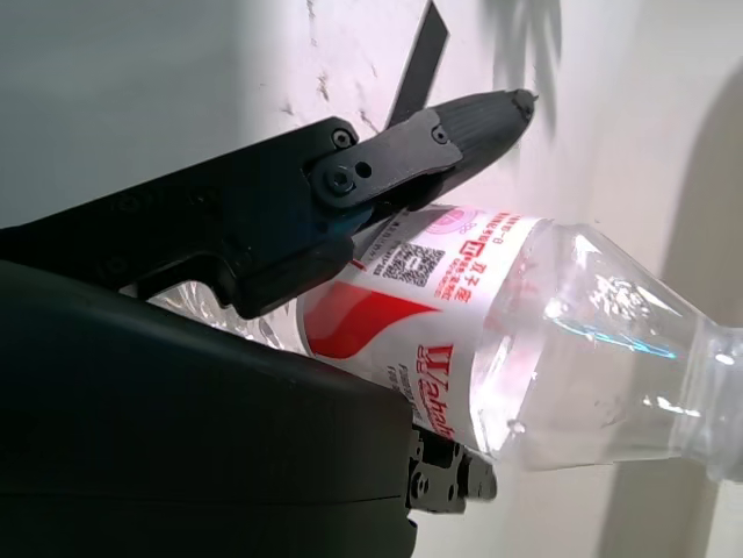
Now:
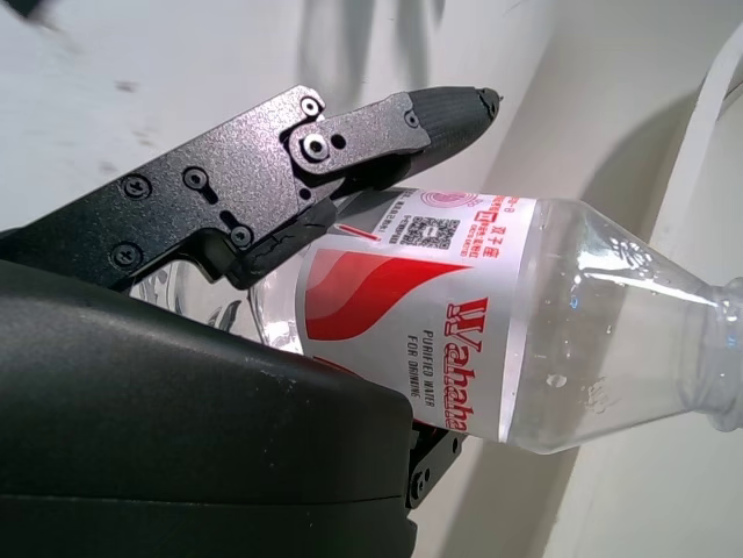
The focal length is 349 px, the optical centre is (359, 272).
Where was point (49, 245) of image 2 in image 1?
on the gripper
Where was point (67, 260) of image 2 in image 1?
on the gripper
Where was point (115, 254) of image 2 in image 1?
on the gripper
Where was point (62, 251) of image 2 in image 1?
on the gripper
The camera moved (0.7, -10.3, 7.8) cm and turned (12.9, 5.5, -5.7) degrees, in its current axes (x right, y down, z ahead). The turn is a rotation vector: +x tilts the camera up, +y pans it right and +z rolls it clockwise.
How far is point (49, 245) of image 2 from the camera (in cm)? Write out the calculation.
Match in image 1: it moves with the camera, so can't triangulate
Estimated depth: about 6.0 cm
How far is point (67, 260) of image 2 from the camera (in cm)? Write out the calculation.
Match in image 1: it moves with the camera, so can't triangulate
Estimated depth: about 6.1 cm
